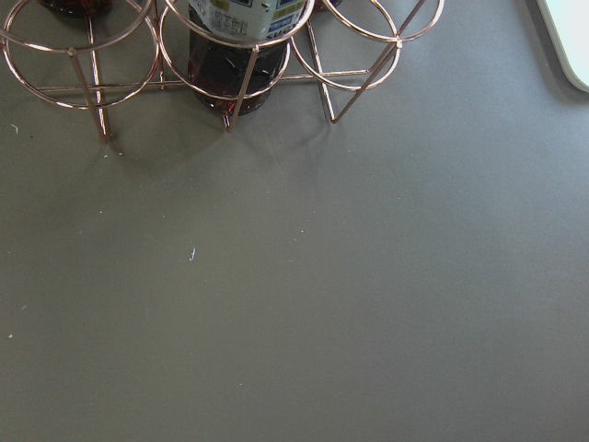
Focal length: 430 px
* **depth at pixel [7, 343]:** 26.7 cm
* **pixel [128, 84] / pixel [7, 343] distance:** 19.4 cm
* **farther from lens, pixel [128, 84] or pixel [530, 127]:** pixel [530, 127]
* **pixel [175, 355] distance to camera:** 29.1 cm
